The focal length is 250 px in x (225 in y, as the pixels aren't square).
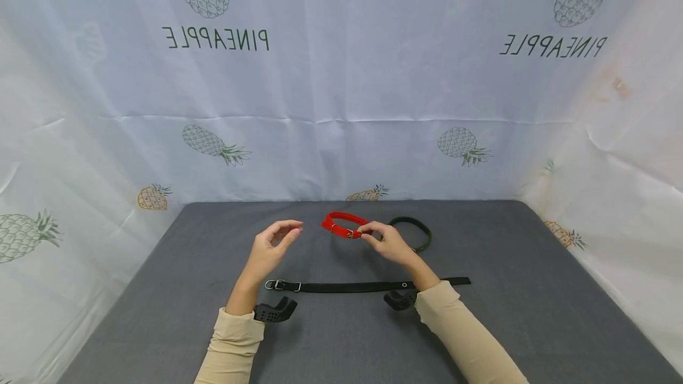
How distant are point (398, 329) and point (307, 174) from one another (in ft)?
1.41

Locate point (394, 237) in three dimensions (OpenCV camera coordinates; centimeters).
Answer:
(9.7, 9.3, 45.3)

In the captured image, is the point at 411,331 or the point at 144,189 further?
the point at 144,189

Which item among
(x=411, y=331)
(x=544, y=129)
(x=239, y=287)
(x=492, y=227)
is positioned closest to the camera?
(x=239, y=287)

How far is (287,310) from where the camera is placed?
1.278 ft

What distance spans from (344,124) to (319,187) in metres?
0.21

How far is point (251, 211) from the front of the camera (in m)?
0.70

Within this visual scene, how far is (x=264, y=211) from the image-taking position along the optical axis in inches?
27.76

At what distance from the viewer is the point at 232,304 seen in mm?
364

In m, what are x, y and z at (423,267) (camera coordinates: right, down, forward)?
(0.137, 0.143, 0.416)

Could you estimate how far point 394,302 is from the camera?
1.385 ft

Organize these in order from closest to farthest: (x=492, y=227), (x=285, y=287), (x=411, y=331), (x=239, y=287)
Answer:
(x=239, y=287)
(x=411, y=331)
(x=285, y=287)
(x=492, y=227)

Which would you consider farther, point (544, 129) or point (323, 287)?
point (544, 129)

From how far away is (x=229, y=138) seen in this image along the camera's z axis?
58.6 centimetres

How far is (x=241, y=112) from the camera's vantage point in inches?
21.37

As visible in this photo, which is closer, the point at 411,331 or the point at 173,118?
the point at 411,331

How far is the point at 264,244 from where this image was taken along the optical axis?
401mm

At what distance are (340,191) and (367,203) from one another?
9.4 centimetres

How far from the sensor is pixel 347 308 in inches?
19.02

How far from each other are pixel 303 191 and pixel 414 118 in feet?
1.17

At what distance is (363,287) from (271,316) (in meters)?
0.21

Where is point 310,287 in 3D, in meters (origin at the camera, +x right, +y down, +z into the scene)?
(-0.065, 0.222, 0.510)

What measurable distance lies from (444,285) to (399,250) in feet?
0.30
